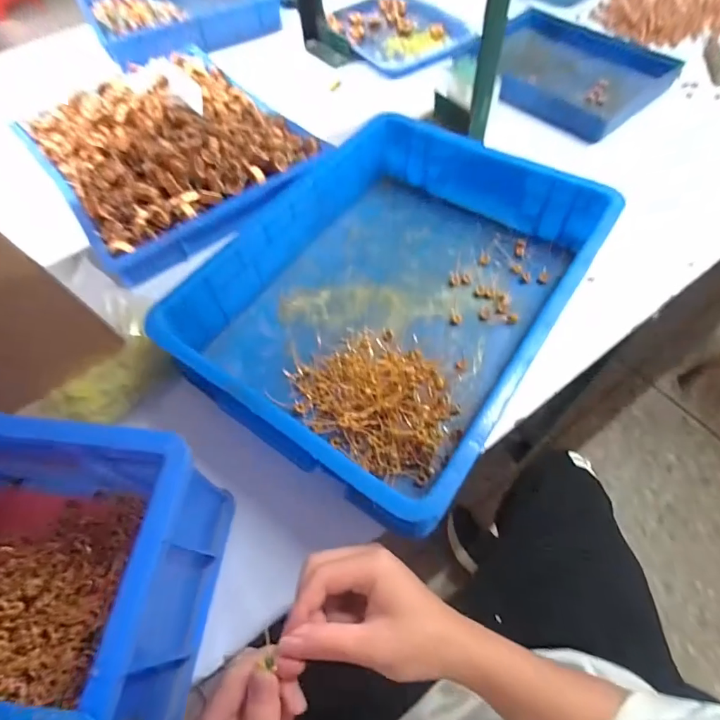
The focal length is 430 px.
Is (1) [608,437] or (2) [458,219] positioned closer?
(2) [458,219]

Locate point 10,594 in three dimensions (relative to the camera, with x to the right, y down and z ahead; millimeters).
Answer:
(-275, 185, 339)

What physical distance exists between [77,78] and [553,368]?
109.2 cm

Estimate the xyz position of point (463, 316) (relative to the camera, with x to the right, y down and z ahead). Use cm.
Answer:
(12.0, -5.0, 49.4)

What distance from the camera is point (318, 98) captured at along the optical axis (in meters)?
0.757

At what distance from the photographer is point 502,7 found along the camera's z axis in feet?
1.708

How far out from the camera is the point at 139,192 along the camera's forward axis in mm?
549

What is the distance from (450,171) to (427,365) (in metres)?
0.282

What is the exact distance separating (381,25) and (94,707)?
3.516 ft

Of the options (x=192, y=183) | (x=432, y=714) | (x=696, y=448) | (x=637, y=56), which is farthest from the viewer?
(x=696, y=448)

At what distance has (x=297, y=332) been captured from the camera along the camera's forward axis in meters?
0.489

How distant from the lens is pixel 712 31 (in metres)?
0.790

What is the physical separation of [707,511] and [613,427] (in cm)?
26.7

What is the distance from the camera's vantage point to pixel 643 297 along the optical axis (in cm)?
52.0

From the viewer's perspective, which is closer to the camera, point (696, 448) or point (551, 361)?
point (551, 361)

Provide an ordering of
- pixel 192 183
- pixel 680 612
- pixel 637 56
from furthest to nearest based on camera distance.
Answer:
pixel 680 612, pixel 637 56, pixel 192 183

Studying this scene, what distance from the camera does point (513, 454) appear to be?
40.16 inches

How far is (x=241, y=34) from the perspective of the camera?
85.6cm

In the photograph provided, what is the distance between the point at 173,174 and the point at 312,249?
200mm

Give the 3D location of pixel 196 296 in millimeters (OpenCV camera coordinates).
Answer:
(-167, -66, 441)

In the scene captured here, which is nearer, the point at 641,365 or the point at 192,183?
the point at 192,183

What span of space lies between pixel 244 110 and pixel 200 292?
0.367 metres

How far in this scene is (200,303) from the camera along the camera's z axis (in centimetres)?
44.9
